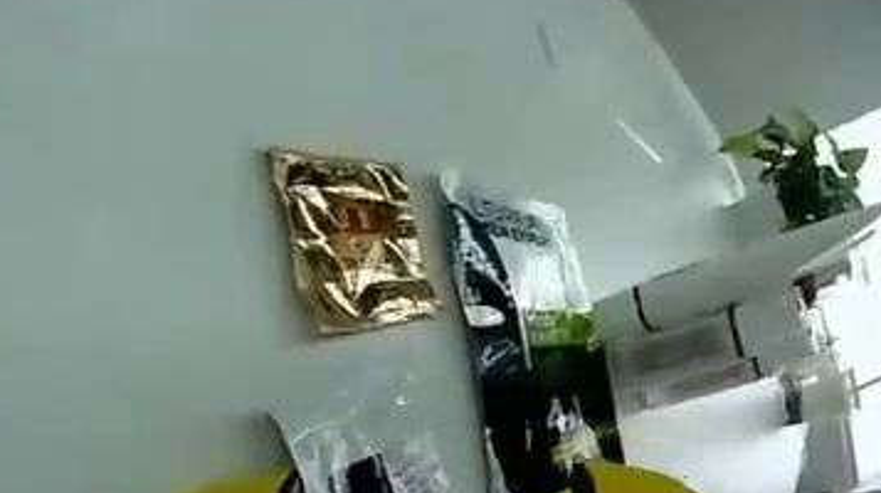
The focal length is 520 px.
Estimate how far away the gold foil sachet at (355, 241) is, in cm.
17.8
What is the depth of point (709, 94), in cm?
233.6
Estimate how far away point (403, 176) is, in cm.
20.3
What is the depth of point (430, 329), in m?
0.183
